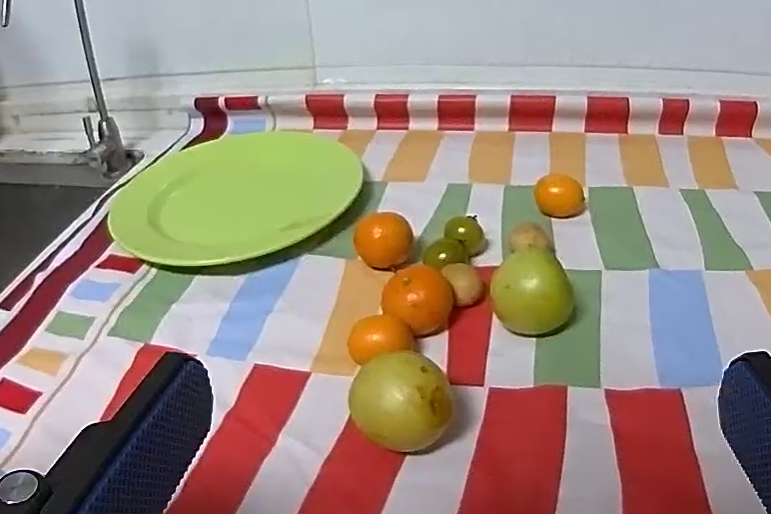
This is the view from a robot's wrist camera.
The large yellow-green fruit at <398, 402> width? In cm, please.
4.9
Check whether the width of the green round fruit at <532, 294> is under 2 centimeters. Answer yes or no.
No.
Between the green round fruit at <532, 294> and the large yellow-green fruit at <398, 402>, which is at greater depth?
green round fruit
